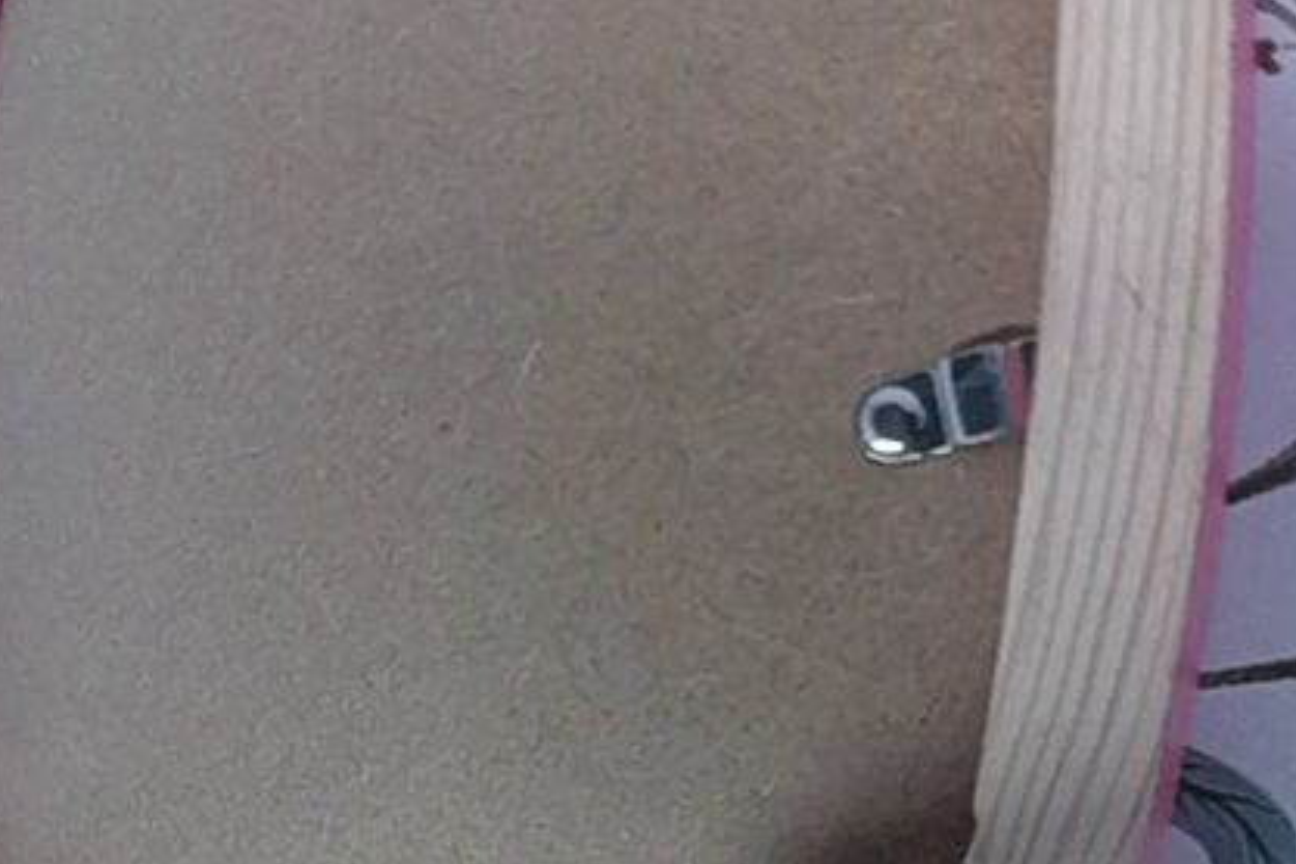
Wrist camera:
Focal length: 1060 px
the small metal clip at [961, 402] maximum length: 2 cm
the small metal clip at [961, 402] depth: 10 cm
